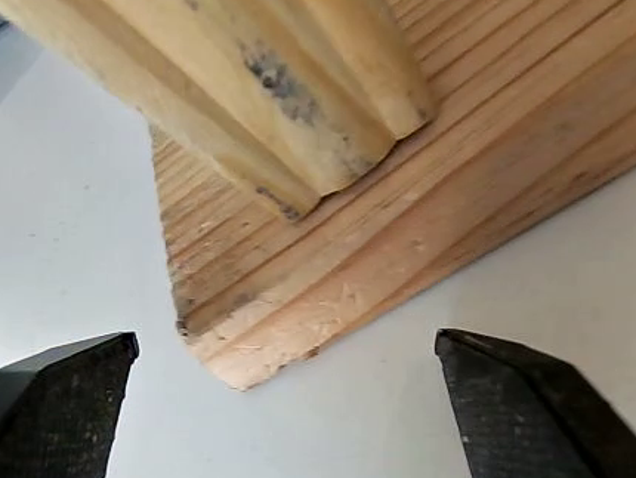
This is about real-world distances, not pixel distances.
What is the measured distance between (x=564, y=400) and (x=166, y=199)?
14.1cm

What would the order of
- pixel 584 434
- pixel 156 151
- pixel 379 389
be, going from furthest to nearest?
pixel 156 151, pixel 379 389, pixel 584 434

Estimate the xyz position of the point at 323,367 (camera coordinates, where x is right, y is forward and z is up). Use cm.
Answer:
(0.2, 11.5, -3.4)

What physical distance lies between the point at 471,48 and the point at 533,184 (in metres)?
0.042

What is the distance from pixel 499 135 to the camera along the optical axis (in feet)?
0.356

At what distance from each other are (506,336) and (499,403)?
0.029 m

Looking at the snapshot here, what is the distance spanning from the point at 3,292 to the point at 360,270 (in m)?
0.195

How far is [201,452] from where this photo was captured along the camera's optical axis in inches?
4.43

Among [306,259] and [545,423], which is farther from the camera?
[306,259]

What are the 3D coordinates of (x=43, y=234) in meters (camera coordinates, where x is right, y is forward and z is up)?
(-0.145, 0.229, 0.003)

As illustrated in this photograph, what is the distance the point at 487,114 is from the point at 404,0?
6.7 cm

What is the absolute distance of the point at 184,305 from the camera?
124 millimetres

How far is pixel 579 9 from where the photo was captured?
121 millimetres

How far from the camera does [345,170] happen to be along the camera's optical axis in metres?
0.118

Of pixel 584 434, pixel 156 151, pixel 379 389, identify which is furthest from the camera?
pixel 156 151

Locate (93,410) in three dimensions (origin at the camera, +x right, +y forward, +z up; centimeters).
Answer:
(-4.1, 7.5, -3.1)

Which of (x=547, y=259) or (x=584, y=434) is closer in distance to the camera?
(x=584, y=434)

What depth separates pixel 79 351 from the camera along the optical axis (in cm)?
7.3

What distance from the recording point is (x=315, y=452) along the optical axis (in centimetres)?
10.2

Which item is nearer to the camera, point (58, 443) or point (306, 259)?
point (58, 443)

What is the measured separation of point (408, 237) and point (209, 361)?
0.062 meters

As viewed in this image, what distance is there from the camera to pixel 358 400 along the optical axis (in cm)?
10.5

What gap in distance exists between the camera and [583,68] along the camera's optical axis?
4.29 inches
